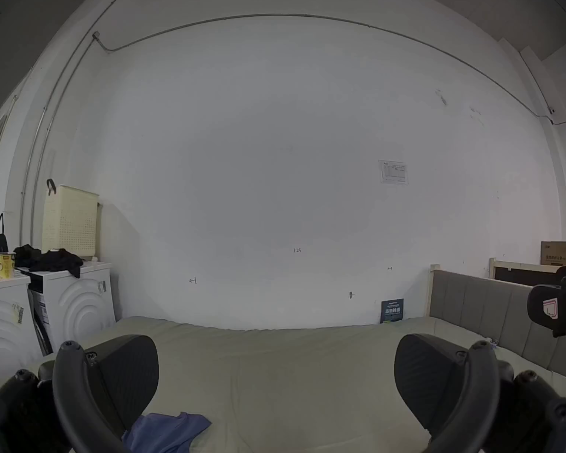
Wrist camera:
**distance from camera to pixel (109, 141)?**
approx. 124.6 cm

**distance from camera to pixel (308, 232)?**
approx. 123.7 cm

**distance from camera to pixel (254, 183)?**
approx. 124.9 cm

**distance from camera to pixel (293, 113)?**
approx. 128.8 cm

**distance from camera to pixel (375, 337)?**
approx. 94.0 cm

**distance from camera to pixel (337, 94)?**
approx. 131.0 cm

